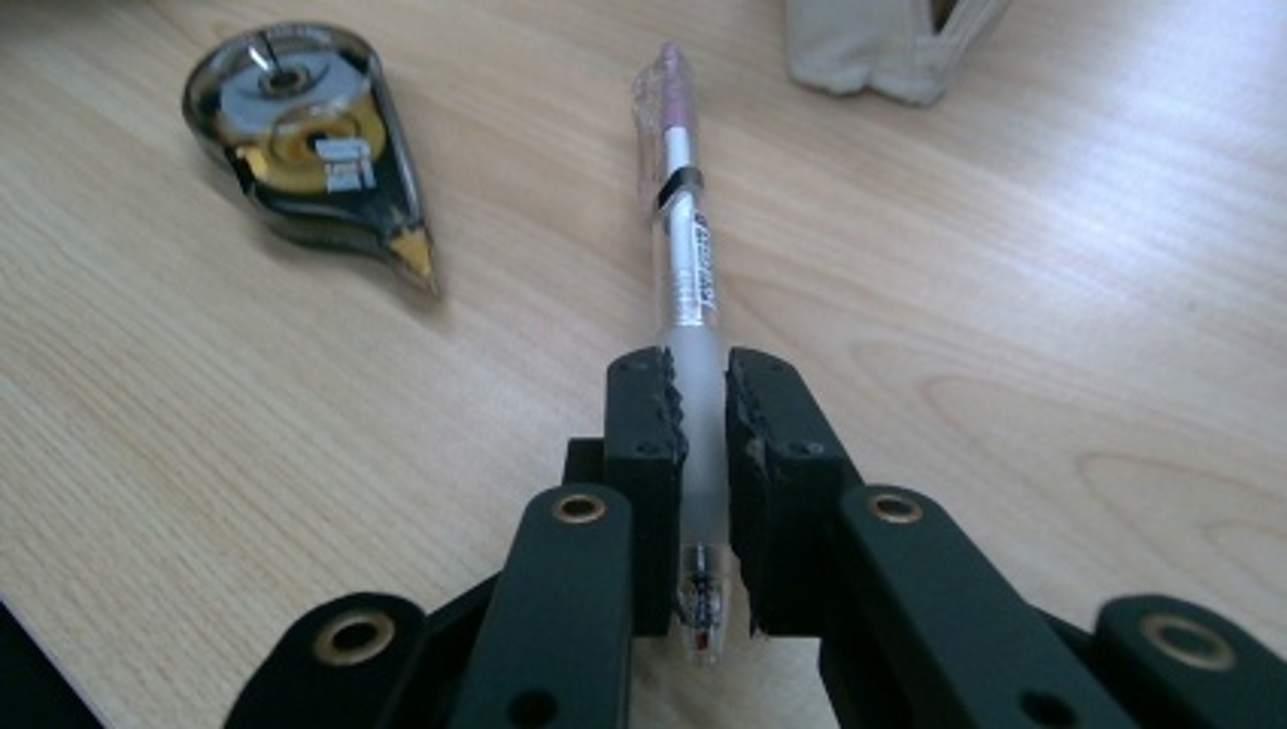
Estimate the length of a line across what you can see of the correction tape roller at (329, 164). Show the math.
True size ≈ 3.6 cm
Edges: (244, 192), (400, 142)
Size in the image = √((400 - 244)² + (192 - 142)²) = 164 px
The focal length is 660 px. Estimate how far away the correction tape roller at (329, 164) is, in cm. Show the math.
Distance from the camera = focal length · true size / size in the image = 660 · 3.6 / 164 = 14.5 cm
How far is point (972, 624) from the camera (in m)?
0.053
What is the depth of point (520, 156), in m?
0.171
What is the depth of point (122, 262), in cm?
15.1
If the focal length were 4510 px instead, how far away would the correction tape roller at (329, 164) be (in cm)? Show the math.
Distance from the camera = focal length · true size / size in the image = 4510 · 3.6 / 164 = 99.0 cm
